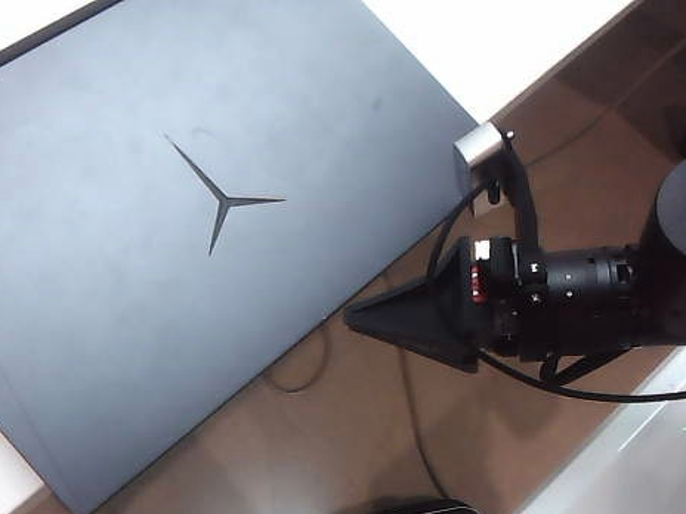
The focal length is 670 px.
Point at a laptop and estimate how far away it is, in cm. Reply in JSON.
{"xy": [147, 222], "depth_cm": 40.4}
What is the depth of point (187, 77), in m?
0.44
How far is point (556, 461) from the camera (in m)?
1.26
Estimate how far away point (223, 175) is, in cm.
42.3
